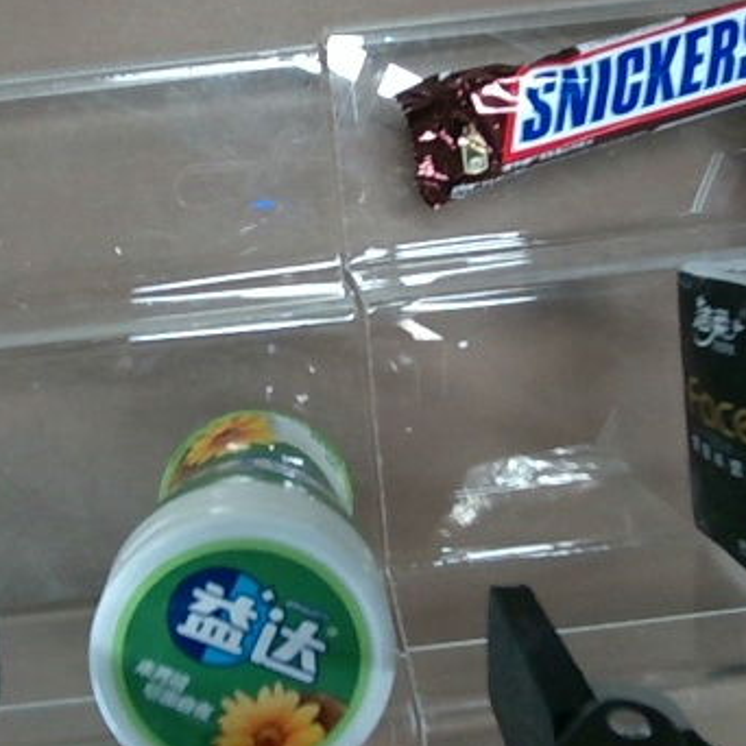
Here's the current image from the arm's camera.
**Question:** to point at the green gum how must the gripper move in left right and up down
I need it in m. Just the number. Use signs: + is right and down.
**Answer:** [+0.000, +0.005]

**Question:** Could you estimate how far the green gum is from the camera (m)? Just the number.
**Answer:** 0.146

